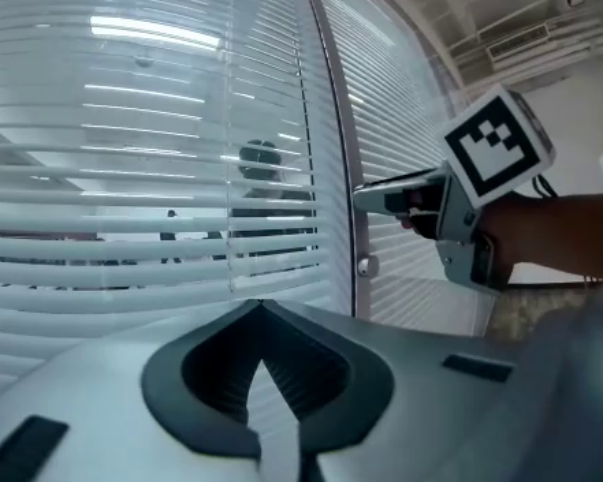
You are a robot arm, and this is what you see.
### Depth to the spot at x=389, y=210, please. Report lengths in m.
0.200 m

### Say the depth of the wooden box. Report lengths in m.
No wooden box in this image

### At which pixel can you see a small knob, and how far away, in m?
x=367, y=266, 0.278 m

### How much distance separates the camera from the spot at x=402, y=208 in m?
0.188 m

